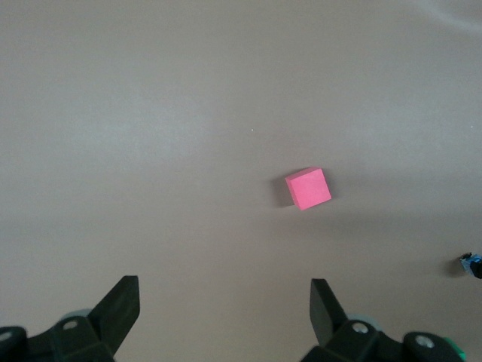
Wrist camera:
- How big is the gap between the gripper tips and the pink cube located at (307, 188)?
a. 26 centimetres b. 39 centimetres
- b
